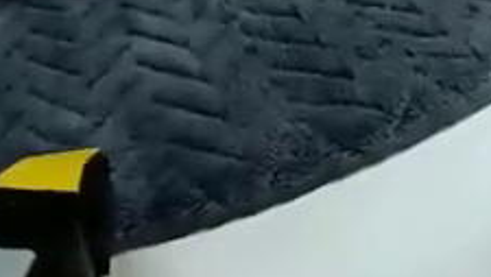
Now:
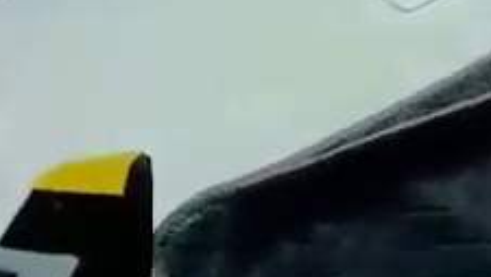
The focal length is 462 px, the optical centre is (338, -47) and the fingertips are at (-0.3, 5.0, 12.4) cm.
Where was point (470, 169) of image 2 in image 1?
out of view
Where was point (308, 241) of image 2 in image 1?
out of view
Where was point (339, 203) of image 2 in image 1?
out of view
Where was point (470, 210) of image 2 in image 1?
[79, 17]
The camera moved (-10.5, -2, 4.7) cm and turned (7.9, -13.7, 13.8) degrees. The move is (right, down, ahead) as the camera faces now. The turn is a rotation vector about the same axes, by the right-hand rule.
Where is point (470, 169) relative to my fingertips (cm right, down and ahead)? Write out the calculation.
Same point in image 1: out of view, so can't triangulate
Estimated depth ≈ 16.2 cm
Right of the camera ≈ 5.2 cm
Down from the camera ≈ 8.5 cm
From the fingertips = (right, down, depth) - fingertips = (5.2, 8.5, 16.2) - (-0.3, 5.0, 12.4) = (5.5, 3.5, 3.8) cm
Would closing now pinch that exact spot? no
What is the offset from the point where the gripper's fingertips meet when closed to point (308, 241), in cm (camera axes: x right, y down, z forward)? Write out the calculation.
Same point in image 1: out of view, so can't triangulate
Estimated depth ≈ 15.0 cm
Right of the camera ≈ -1.1 cm
Down from the camera ≈ 10.9 cm
From the fingertips = (right, down, depth) - fingertips = (-1.1, 10.9, 15.0) - (-0.3, 5.0, 12.4) = (-0.8, 5.9, 2.6) cm
Would closing now pinch that exact spot? no
